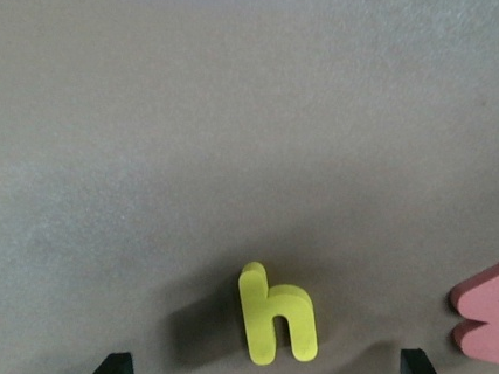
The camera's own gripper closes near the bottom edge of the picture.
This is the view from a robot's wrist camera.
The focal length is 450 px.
### How far are the gripper fingertips from the yellow letter at pixel [263, 304]?
3 cm

